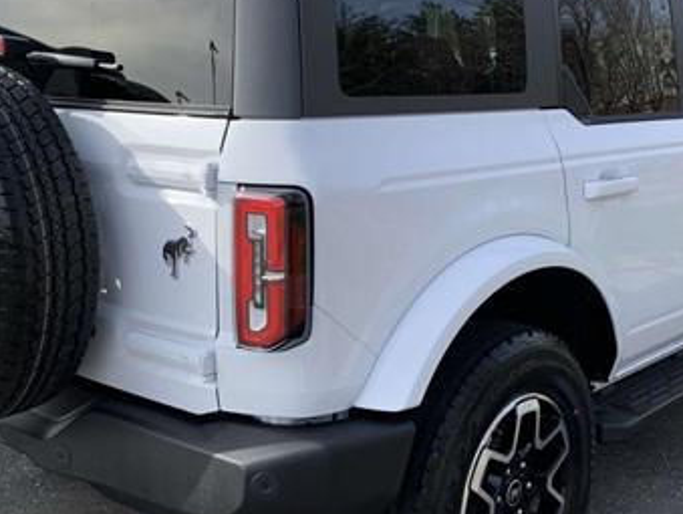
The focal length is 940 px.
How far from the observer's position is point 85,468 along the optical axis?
2.47m

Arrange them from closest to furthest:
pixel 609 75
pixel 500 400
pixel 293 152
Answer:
pixel 293 152
pixel 500 400
pixel 609 75

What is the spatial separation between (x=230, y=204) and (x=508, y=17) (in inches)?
44.5

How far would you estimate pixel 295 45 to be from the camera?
2166 millimetres

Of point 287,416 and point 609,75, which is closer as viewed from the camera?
point 287,416

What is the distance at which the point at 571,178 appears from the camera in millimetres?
2832

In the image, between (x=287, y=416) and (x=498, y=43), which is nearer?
(x=287, y=416)

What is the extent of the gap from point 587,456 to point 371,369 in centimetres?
97

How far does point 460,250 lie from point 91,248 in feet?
3.06

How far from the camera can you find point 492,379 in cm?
249

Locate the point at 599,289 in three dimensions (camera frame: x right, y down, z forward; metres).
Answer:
(0.82, 0.10, 2.96)

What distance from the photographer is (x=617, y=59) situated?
10.5 feet

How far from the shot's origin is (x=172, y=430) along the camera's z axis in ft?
7.61

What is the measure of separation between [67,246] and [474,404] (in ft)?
3.57

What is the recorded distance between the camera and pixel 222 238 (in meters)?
2.19

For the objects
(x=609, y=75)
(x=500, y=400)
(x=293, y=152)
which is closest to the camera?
(x=293, y=152)

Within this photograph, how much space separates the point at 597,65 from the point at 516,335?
105 cm

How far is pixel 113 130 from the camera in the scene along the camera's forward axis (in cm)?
241

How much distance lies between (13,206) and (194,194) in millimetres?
405

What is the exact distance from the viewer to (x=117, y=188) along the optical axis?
7.91 feet

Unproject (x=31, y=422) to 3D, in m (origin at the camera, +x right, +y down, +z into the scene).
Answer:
(-0.83, 0.44, 2.57)

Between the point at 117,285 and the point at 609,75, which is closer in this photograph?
the point at 117,285

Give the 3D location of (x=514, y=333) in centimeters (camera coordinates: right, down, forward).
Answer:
(48, 21, 262)
